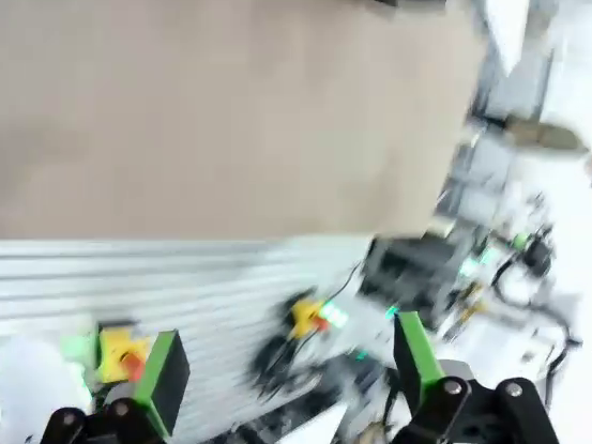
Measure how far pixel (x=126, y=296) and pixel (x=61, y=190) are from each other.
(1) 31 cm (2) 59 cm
1
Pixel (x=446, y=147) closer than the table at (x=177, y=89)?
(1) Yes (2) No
2
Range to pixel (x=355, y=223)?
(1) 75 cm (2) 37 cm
1
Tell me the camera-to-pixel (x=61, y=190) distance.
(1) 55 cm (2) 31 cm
2
